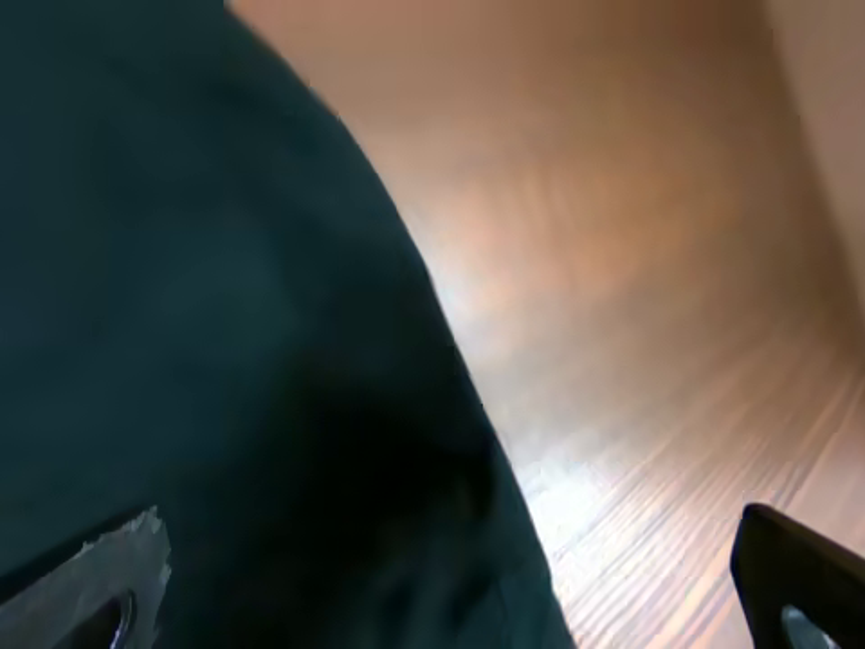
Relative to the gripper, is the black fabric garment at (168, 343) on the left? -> Yes
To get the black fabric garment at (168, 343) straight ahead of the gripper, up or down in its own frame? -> down
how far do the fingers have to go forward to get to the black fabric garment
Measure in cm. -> 13.3
